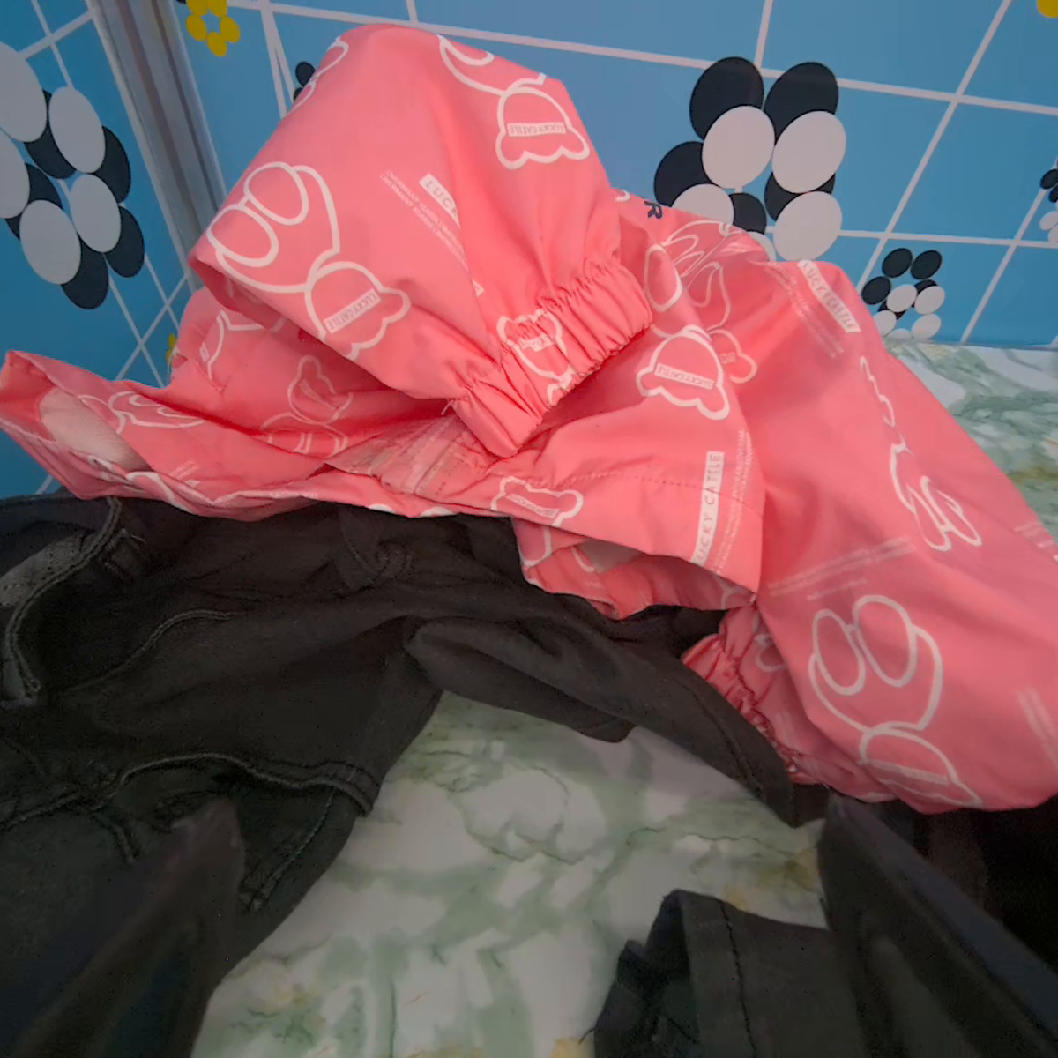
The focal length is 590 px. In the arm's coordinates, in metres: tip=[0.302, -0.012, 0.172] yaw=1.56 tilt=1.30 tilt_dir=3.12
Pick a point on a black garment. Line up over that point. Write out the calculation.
Black garment: at (163, 663)
Where the gripper would land: (504, 1026)
Error right in the picture ≈ -0.145 m
Error up in the picture ≈ 0.104 m
Picture right, in the arm's axes = (cos(yaw), sin(yaw)) = (cos(1.56), sin(1.56)) = (0.011, 1.000)
Picture up, in the arm's axes = (-sin(yaw), cos(yaw)) = (-1.000, 0.011)
Move = error right × picture right + error up × picture up = -0.145 × (0.011, 1.000) + 0.104 × (-1.000, 0.011) = (-0.106, -0.144) m
New position = tip + move = (0.302, -0.012) + (-0.106, -0.144) = (0.196, -0.156) m
Distance to move = √((-0.106)² + (-0.144)²) = 0.179 m
Lined up before moving (within 0.02 m)? 0.179 ≥ 0.02, so no
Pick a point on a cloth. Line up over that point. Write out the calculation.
Cloth: at (474, 336)
Where the gripper would land: (504, 1026)
Error right in the picture ≈ -0.015 m
Error up in the picture ≈ 0.141 m
Picture right, in the arm's axes = (cos(yaw), sin(yaw)) = (cos(1.56), sin(1.56)) = (0.011, 1.000)
Picture up, in the arm's axes = (-sin(yaw), cos(yaw)) = (-1.000, 0.011)
Move = error right × picture right + error up × picture up = -0.015 × (0.011, 1.000) + 0.141 × (-1.000, 0.011) = (-0.141, -0.013) m
New position = tip + move = (0.302, -0.012) + (-0.141, -0.013) = (0.161, -0.025) m
Distance to move = √((-0.141)² + (-0.013)²) = 0.142 m
Lined up before moving (within 0.02 m)? 0.142 ≥ 0.02, so no
